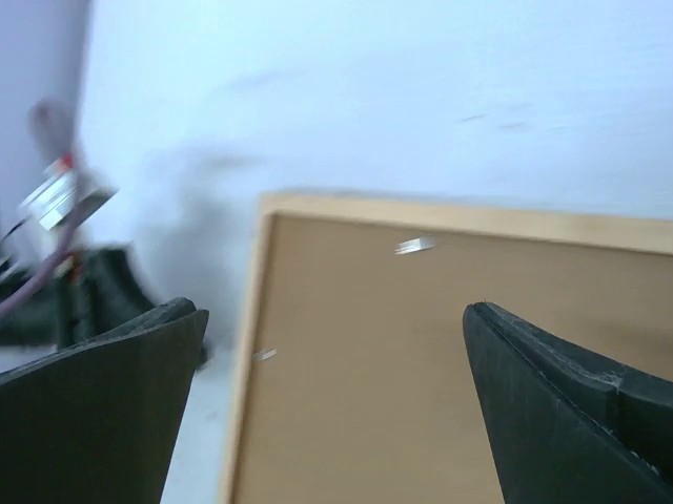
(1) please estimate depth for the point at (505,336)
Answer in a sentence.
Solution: The range from the camera to the point at (505,336) is 11.3 centimeters.
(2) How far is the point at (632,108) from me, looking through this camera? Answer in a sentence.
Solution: The camera sees the point at (632,108) at a depth of 22.7 centimeters.
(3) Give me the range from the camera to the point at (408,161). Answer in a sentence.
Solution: By my estimate, the point at (408,161) is 30.6 centimeters from the camera.
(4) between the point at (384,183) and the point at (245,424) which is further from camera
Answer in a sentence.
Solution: Seen from the camera, of the point at (384,183) and the point at (245,424) the further one is the point at (245,424).
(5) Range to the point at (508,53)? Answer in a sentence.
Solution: In this image, the depth of the point at (508,53) is roughly 26.9 centimeters.
